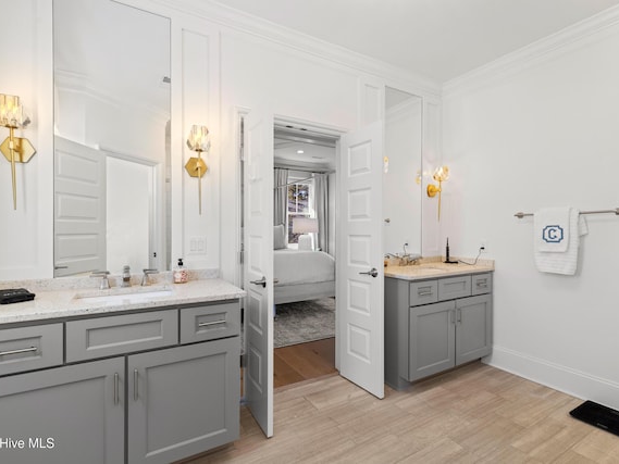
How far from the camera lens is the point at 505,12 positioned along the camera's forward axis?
7.95 feet

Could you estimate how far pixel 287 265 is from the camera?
4.61 meters

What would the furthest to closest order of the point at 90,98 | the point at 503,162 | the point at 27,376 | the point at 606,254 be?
the point at 503,162 > the point at 606,254 > the point at 90,98 > the point at 27,376

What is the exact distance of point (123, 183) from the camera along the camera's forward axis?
2.11 metres

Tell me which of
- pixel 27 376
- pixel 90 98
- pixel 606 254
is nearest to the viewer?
pixel 27 376

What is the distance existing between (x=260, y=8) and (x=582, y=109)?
264 centimetres

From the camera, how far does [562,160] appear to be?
2732 mm

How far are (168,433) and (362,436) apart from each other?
1.18 metres

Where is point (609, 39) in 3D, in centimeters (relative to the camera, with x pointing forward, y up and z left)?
(248, 146, -227)

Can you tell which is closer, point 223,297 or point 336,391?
point 223,297

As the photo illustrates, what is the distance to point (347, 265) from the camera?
2825 mm

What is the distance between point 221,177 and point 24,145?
1.14m

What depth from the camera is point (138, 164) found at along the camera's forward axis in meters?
2.16

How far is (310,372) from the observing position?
117 inches

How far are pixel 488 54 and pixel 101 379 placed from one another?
12.7ft

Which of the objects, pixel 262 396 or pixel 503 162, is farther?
pixel 503 162

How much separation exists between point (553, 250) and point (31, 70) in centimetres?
387

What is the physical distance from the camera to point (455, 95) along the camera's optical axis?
3.54 metres

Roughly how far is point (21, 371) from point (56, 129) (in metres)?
1.36

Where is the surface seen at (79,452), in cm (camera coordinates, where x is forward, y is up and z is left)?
(145, -100, 105)

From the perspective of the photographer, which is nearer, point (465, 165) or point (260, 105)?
point (260, 105)

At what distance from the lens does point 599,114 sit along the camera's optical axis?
2.53m

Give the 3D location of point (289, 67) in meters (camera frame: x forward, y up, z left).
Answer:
(2.68, 1.37, 0.16)
